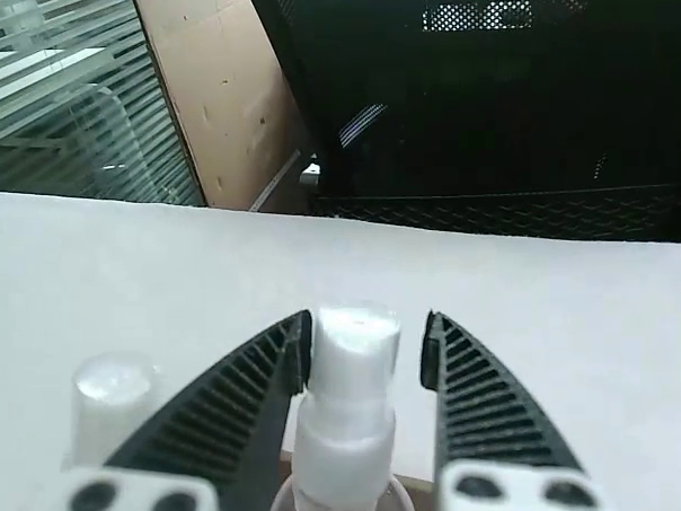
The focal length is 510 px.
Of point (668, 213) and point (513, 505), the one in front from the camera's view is point (513, 505).
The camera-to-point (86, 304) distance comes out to 383 millimetres.
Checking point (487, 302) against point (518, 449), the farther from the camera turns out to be point (487, 302).
